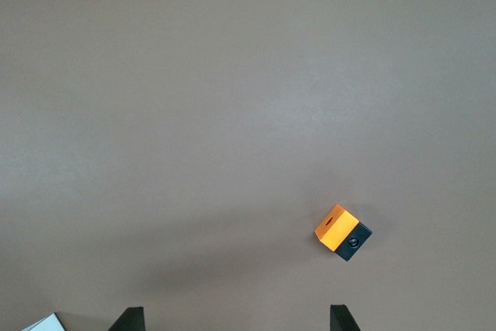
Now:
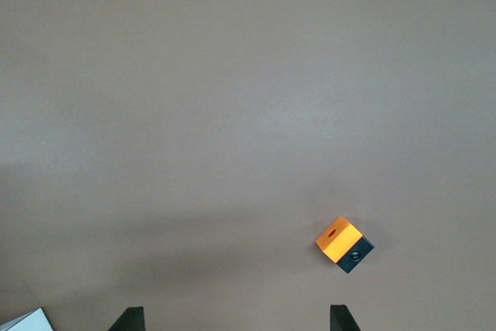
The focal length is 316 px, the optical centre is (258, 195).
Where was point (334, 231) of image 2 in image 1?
[331, 219]
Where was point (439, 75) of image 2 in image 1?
[429, 50]
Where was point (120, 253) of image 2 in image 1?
[123, 256]
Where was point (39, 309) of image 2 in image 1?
[52, 314]
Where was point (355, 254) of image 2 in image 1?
[353, 241]
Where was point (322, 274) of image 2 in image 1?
[322, 263]
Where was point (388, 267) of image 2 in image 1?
[392, 252]
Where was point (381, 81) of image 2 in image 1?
[369, 62]
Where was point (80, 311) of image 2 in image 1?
[90, 314]
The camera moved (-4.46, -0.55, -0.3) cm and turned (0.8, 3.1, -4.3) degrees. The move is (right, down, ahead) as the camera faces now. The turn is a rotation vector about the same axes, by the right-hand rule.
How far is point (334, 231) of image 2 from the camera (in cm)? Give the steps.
In image 1: (331, 219)
Lens distortion: small
Without the rotation = (331, 219) rotated by (-0.8, -3.1, 4.3) degrees = (311, 228)
Parallax in x = 311 - 334 = -23 px
Pixels from centre = 311 - 258 = 53 px
Depth = (focal length · move right - pixels from centre · move ahead) / parallax = (316 · (-4.46) - 53 · (-0.3)) / (-23) = (-1409.36 - (-15.9)) / (-23) = -1393.46 / (-23) = 60.6 cm
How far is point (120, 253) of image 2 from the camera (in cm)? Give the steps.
In image 1: (123, 256)
Lens distortion: small
Without the rotation = (123, 256) rotated by (-0.8, -3.1, 4.3) degrees = (97, 251)
Parallax in x = 97 - 120 = -23 px
Pixels from centre = 97 - 258 = -161 px
Depth = (focal length · move right - pixels from centre · move ahead) / parallax = (316 · (-4.46) - (-161) · (-0.3)) / (-23) = (-1409.36 - 48.3) / (-23) = -1457.66 / (-23) = 63.4 cm
